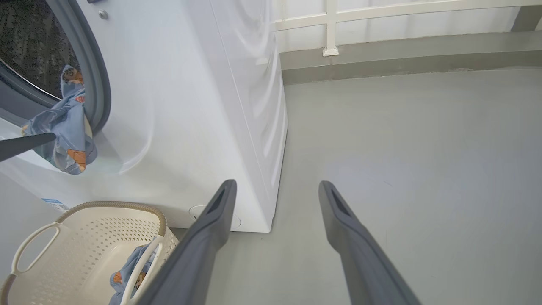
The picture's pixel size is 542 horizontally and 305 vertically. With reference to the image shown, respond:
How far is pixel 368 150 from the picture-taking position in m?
0.590

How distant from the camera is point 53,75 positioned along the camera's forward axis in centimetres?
42.3

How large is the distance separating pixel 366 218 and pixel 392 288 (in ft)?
1.461

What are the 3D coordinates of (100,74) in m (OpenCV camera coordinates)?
(-0.209, -0.096, 0.243)

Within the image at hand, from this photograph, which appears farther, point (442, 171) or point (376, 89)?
point (376, 89)

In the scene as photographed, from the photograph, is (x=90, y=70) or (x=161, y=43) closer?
(x=161, y=43)

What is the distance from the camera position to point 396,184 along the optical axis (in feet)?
1.633

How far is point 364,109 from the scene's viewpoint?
0.726 m

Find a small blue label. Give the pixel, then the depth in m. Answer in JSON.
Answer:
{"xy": [52, 203], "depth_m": 0.492}

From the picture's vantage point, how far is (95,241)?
19.03 inches

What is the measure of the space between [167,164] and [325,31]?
0.899 meters

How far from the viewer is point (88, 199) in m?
0.448

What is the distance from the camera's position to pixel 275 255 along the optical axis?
431 millimetres

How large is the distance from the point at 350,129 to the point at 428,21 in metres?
0.680

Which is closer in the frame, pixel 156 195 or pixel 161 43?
pixel 161 43

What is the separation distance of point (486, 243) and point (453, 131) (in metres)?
0.333

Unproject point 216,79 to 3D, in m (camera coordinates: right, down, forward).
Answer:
(-0.059, -0.078, 0.218)

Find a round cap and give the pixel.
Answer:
[194,214]

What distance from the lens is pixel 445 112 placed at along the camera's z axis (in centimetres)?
64.5
